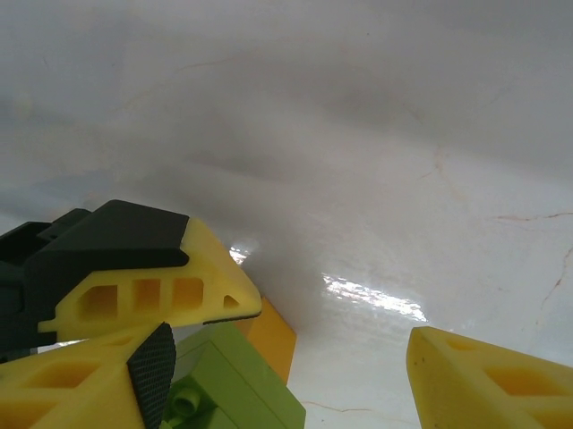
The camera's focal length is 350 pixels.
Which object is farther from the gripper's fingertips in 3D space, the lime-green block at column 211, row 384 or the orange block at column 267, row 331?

the orange block

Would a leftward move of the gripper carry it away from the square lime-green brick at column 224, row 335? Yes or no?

no

